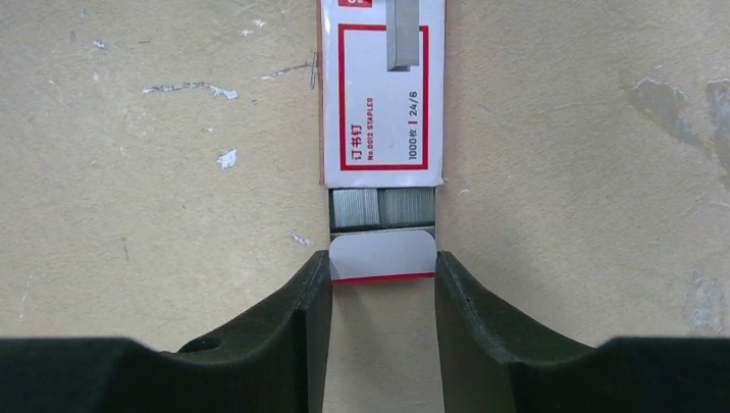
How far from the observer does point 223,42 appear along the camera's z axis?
146mm

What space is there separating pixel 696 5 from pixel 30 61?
0.222 m

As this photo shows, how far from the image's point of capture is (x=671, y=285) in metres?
0.160

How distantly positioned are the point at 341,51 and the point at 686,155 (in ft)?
0.419

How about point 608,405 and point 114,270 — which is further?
point 114,270

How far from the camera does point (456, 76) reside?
0.487 ft

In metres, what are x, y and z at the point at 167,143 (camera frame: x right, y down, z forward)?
(-0.065, -0.021, 0.151)

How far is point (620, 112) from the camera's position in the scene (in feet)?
0.493

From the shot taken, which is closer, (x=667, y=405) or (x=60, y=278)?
(x=667, y=405)

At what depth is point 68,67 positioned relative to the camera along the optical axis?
0.482 feet

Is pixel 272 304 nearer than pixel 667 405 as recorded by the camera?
No

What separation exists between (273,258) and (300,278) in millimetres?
45

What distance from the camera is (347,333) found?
16.1cm

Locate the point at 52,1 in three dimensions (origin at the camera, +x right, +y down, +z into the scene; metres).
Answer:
(-0.098, -0.064, 0.144)

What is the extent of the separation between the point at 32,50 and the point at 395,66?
11.6 cm

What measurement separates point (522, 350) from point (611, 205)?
0.112 metres

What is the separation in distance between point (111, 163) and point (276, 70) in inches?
2.49

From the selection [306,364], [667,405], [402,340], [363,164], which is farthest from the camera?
[402,340]

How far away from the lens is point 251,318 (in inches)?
3.51

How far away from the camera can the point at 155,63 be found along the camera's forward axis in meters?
0.147

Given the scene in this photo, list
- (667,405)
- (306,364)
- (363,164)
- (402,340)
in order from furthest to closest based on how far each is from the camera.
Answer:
(402,340)
(363,164)
(306,364)
(667,405)

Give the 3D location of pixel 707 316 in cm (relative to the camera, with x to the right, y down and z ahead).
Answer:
(13.2, 4.3, 16.2)

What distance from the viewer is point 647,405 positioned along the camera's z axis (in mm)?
31
